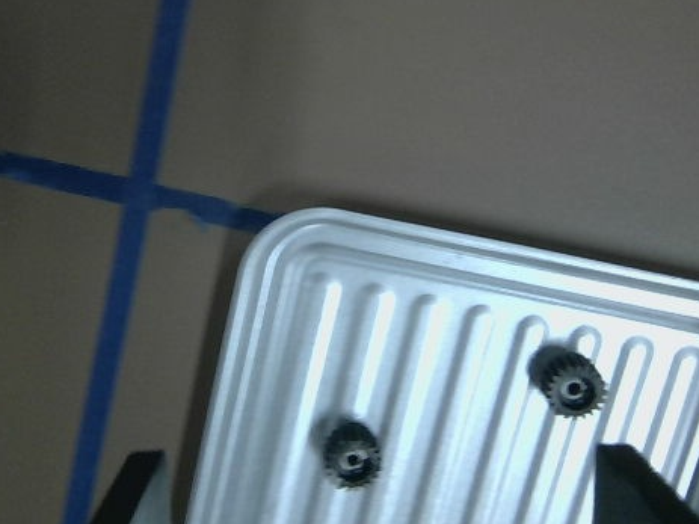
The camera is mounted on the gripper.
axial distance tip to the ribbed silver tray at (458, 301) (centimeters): 9.5
